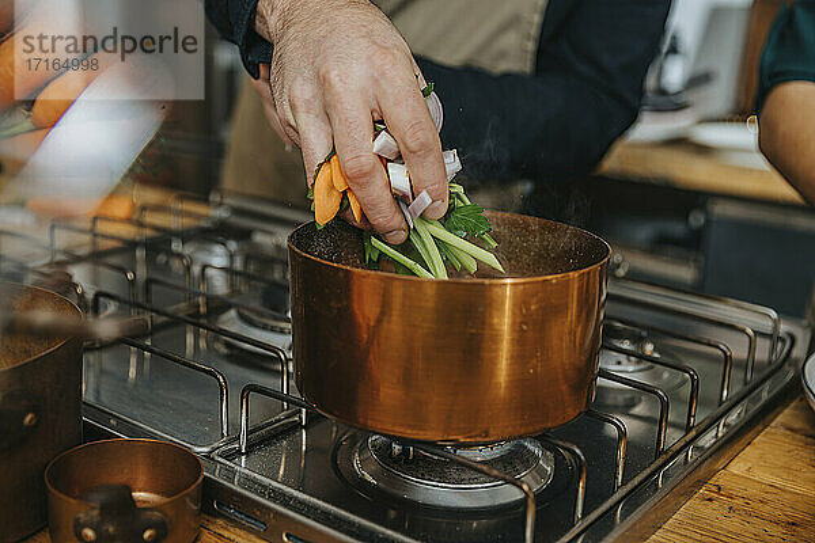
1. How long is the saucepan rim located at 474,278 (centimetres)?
Approximately 20.0 centimeters
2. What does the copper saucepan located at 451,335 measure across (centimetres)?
Approximately 19.5 centimeters
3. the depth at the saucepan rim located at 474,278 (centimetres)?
Approximately 91.0 centimeters
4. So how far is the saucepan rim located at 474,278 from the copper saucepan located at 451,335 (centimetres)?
Approximately 5.8 centimeters
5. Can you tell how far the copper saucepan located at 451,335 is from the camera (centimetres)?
Approximately 86.7 centimeters
